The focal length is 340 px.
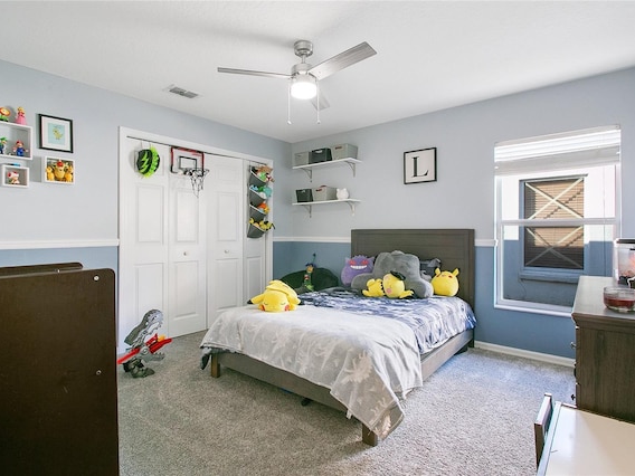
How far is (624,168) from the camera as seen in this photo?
2779 mm

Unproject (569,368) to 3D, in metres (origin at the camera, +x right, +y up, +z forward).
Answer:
(2.20, -1.14, 2.96)

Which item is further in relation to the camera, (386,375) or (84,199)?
(84,199)

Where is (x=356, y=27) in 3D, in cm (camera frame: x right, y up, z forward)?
(26, 139, 226)

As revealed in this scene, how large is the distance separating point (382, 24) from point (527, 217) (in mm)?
2487

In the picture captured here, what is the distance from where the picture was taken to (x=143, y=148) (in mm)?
3642

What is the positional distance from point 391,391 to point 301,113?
312 centimetres

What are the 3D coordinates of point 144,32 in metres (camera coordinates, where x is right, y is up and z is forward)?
(-1.18, 1.41, 2.35)

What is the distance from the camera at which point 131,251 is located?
353 cm

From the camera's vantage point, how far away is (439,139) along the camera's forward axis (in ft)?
12.4

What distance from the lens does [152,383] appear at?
2.72 meters

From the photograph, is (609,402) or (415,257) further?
(415,257)

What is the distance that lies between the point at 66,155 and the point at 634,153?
15.8ft

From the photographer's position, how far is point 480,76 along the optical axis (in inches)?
116

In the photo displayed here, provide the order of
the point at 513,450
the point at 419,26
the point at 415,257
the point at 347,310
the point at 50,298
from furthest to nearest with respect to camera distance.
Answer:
the point at 415,257 > the point at 347,310 > the point at 419,26 > the point at 513,450 > the point at 50,298

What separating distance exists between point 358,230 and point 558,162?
2.22 metres

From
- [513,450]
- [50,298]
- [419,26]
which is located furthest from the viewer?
[419,26]

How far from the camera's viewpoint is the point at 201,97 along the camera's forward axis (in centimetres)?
348

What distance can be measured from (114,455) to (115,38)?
8.58 feet

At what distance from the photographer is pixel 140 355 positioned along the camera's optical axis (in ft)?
9.57

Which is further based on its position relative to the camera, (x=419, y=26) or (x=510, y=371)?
(x=510, y=371)

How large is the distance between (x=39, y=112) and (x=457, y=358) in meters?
4.33

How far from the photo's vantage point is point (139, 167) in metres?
3.57
